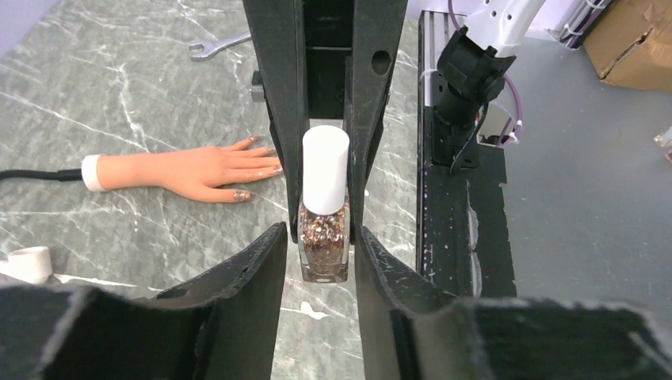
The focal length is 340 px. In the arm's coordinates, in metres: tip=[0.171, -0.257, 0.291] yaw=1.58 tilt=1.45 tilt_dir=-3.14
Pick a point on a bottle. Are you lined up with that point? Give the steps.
Bottle: at (322, 205)
Spot straight below the gripper: (321, 232)
Error right in the image ≈ 0.001 m
Error up in the image ≈ -0.001 m
Image right, in the arm's axes = (cos(yaw), sin(yaw)) = (cos(1.58), sin(1.58)) = (-0.009, 1.000)
Image up, in the arm's axes = (-sin(yaw), cos(yaw)) = (-1.000, -0.009)
Move = error right × image right + error up × image up = 0.001 × (-0.009, 1.000) + (-0.001) × (-1.000, -0.009) = (0.001, 0.001) m
Target = tip + move = (0.171, -0.257) + (0.001, 0.001) = (0.172, -0.256) m
Length of the move = √(0.001² + 0.001²) = 0.001 m
Lined up (within 0.02 m)? 0.001 < 0.02, so yes
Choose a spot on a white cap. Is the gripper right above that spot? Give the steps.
White cap: at (325, 138)
Spot straight below the gripper: (321, 232)
Error right in the image ≈ 0.001 m
Error up in the image ≈ 0.011 m
Image right, in the arm's axes = (cos(yaw), sin(yaw)) = (cos(1.58), sin(1.58)) = (-0.009, 1.000)
Image up, in the arm's axes = (-sin(yaw), cos(yaw)) = (-1.000, -0.009)
Move = error right × image right + error up × image up = 0.001 × (-0.009, 1.000) + 0.011 × (-1.000, -0.009) = (-0.011, 0.001) m
Target = tip + move = (0.171, -0.257) + (-0.011, 0.001) = (0.160, -0.256) m
Length of the move = √((-0.011)² + 0.001²) = 0.011 m
Lined up (within 0.02 m)? 0.011 < 0.02, so yes
